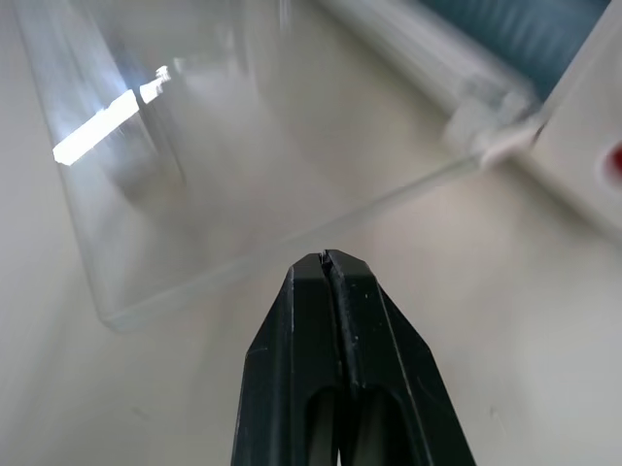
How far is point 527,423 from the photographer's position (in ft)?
0.345

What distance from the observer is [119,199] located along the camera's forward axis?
16.1cm

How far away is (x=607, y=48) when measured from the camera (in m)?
0.103

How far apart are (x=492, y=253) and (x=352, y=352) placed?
0.103 meters

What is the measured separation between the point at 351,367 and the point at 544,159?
118 mm

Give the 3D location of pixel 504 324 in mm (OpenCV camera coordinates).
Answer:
(65, 31, 126)

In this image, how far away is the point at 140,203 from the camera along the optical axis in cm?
16.0

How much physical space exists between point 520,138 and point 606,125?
23 millimetres

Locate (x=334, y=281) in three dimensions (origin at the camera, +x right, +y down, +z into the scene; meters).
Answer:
(0.006, 0.010, 0.077)

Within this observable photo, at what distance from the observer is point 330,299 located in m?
0.072

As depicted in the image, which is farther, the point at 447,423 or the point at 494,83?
the point at 494,83

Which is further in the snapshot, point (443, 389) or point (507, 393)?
point (507, 393)

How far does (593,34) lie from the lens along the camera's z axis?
0.106 metres

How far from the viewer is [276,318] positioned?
6.9cm

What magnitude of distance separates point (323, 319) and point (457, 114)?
0.107 m

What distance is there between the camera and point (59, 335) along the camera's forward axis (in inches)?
5.10

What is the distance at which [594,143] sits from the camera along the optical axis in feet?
0.395

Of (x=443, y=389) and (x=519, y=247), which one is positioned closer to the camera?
(x=443, y=389)

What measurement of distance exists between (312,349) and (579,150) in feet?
0.389

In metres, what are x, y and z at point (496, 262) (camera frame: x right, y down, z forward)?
(0.070, 0.011, 0.140)

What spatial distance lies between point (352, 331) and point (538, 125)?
11.0cm
